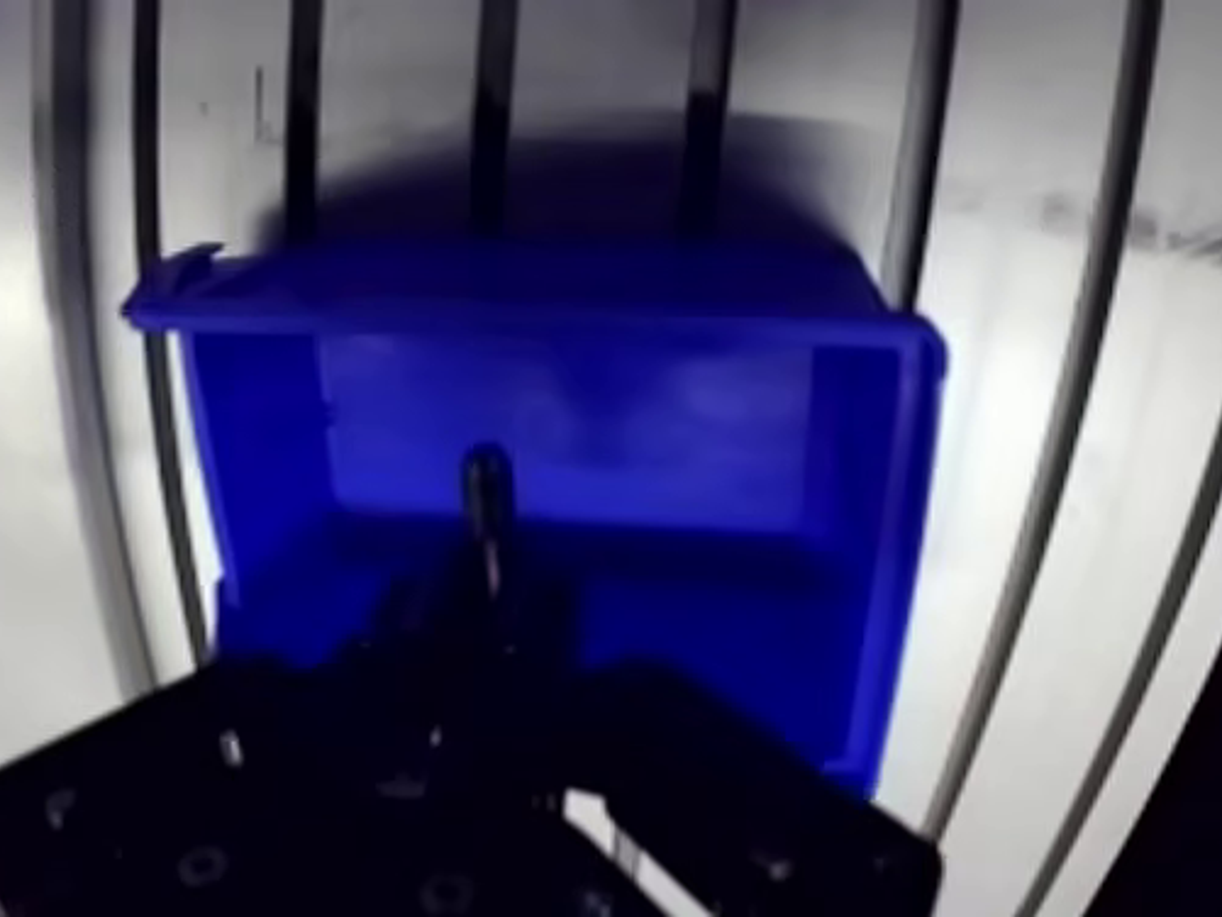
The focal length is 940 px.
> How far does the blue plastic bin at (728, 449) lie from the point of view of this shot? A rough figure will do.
234mm
